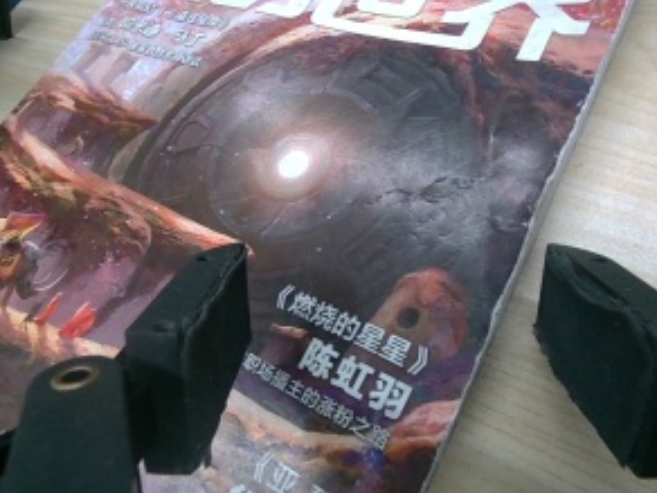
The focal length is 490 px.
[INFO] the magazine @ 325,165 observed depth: 0.134 metres.
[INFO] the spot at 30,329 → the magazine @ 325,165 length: 0.093 metres.
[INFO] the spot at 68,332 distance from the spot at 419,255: 0.096 metres.
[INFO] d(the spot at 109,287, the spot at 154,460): 0.077 metres.
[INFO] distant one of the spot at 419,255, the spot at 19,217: The spot at 19,217.
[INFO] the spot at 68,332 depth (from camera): 0.134 metres.
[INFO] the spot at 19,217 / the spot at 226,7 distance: 0.100 metres.
